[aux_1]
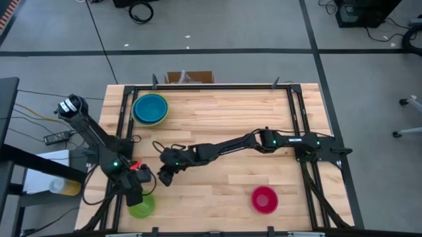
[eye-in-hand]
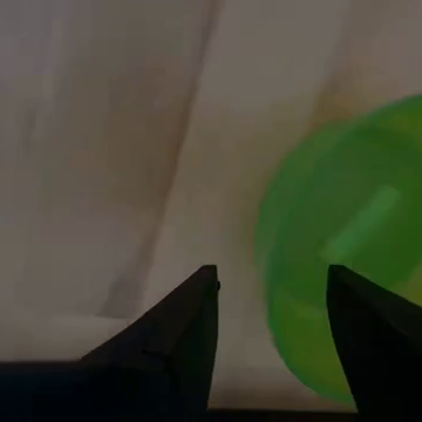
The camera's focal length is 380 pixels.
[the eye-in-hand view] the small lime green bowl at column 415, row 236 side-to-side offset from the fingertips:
0.073 m right
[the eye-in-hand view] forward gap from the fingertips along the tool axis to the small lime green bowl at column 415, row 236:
0.071 m
